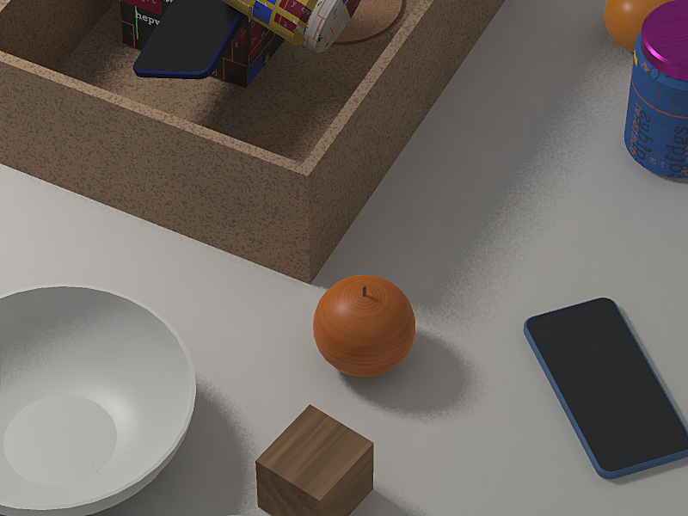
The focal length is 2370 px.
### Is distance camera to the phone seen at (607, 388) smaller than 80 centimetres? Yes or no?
No

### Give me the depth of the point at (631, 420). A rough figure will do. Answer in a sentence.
The camera is 170 centimetres from the point at (631, 420).

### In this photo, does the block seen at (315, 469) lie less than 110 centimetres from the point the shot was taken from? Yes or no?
No

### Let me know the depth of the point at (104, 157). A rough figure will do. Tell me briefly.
Maybe 180 centimetres.

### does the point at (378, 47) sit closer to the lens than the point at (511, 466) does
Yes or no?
No

